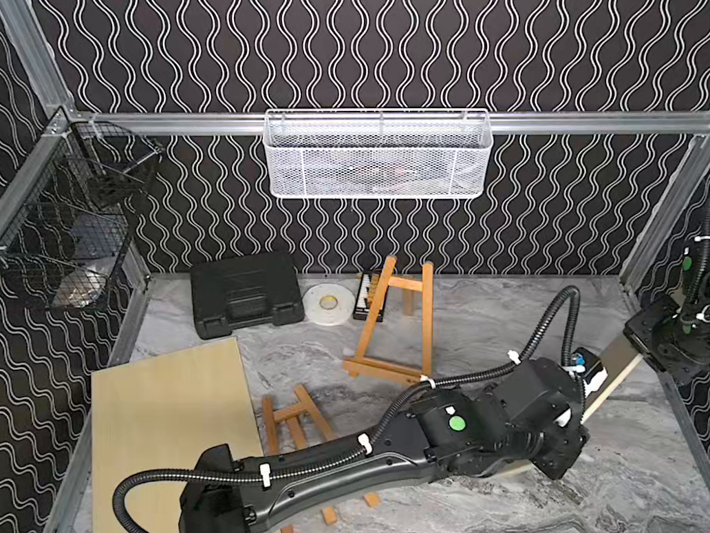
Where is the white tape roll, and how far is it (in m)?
(325, 304), 1.179 m
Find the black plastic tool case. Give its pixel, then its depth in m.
(228, 295), 1.120 m
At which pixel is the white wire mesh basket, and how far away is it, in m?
(404, 149), 0.611 m
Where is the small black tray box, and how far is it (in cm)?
(359, 312), 114.3 cm
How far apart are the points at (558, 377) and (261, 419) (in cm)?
62.1
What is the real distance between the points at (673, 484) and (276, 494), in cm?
80.6
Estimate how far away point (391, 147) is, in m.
0.61
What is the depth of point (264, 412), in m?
0.98
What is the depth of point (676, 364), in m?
0.64
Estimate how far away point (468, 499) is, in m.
0.90
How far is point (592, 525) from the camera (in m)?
0.87
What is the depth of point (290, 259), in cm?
120.4
